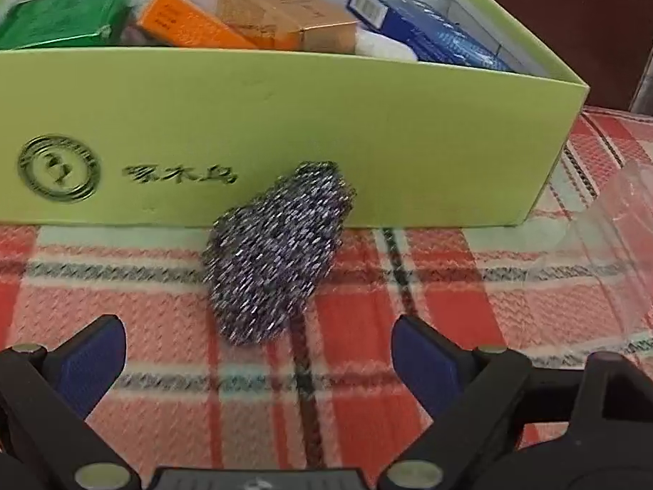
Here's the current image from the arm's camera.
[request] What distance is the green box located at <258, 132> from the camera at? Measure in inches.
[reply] 7.9 in
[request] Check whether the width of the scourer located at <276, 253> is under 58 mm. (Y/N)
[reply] Y
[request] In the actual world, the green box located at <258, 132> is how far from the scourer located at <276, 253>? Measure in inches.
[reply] 1.9 in
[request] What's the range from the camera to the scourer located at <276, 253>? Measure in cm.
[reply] 18.5 cm
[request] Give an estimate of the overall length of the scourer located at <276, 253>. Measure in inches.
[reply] 2.6 in
